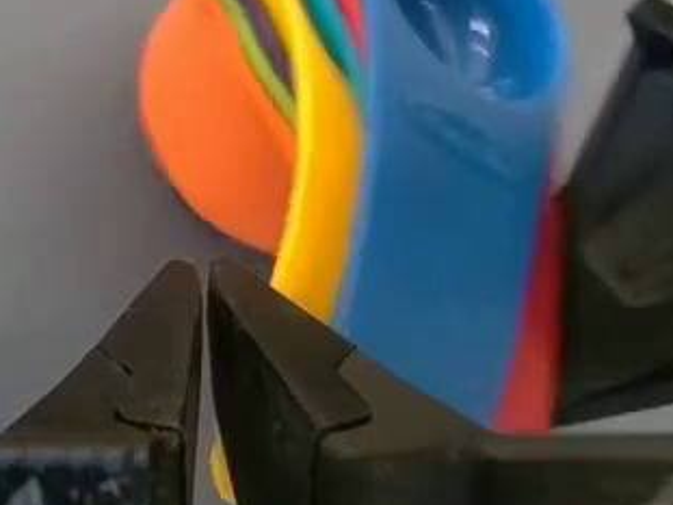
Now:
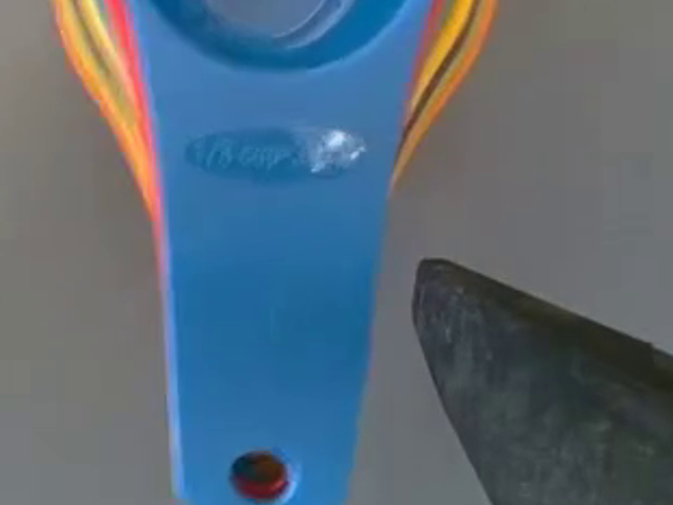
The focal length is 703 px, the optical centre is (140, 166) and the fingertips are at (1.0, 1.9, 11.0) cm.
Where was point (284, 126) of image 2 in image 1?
[476, 124]
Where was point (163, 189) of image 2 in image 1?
[379, 122]
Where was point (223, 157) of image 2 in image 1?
[429, 122]
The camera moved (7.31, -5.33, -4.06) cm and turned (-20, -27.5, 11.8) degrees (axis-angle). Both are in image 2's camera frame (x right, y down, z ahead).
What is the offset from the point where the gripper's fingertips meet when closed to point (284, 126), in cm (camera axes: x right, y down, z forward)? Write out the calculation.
Match in image 1: (476, 124)
Lens distortion: small
With the camera's turn undone = (476, 124) rotated by (20, 27.5, -11.8) degrees = (1122, -417)
Shift in x = 1122 − 284 = 838 px
Pixels from centre = 1122 − 140 = 982 px
Depth = (focal length × move right − pixels from centre × move ahead) ÷ shift = (703 × 7.31 − 982 × (-4.06)) ÷ 838 = (5138.93 − (-3986.92)) ÷ 838 = 9125.85 ÷ 838 = 10.9 cm
Right of the camera = (x − centre x) × depth ÷ focal length = (284 − 140) × 10.9 ÷ 703 = 2.2 cm
Down from the camera = (y − centre y) × depth ÷ focal length = (126 − 166) × 10.9 ÷ 703 = -0.6 cm
Offset = (right, down, depth) − fingertips = (2.2, -0.6, 10.9) − (1.0, 1.9, 11.0) = (1.2, -2.5, -0.1) cm
Between the fingers? no
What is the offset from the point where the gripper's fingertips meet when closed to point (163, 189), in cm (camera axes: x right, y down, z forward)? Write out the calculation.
Match in image 1: (379, 122)
Lens distortion: small
With the camera's turn undone = (379, 122) rotated by (20, 27.5, -11.8) degrees = (891, -344)
Shift in x = 891 − 163 = 728 px
Pixels from centre = 891 − 140 = 751 px
Depth = (focal length × move right − pixels from centre × move ahead) ÷ shift = (703 × 7.31 − 751 × (-4.06)) ÷ 728 = (5138.93 − (-3049.06)) ÷ 728 = 8187.99 ÷ 728 = 11.2 cm
Right of the camera = (x − centre x) × depth ÷ focal length = (163 − 140) × 11.2 ÷ 703 = 0.4 cm
Down from the camera = (y − centre y) × depth ÷ focal length = (189 − 166) × 11.2 ÷ 703 = 0.4 cm
Offset = (right, down, depth) − fingertips = (0.4, 0.4, 11.2) − (1.0, 1.9, 11.0) = (-0.6, -1.5, 0.2) cm
Between the fingers? maybe
